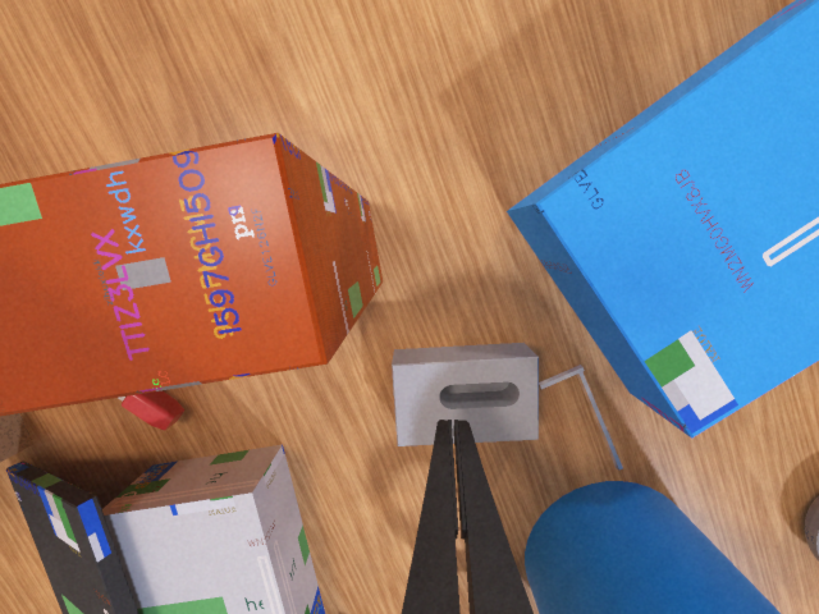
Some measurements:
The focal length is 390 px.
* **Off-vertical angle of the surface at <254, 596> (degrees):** 90
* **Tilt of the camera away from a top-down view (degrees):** 10
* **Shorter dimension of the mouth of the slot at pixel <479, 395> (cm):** 1
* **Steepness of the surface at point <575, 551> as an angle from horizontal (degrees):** 90
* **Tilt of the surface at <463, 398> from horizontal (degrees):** 88
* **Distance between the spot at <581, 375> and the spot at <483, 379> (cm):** 5
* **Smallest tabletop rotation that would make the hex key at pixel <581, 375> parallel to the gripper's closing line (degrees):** 64
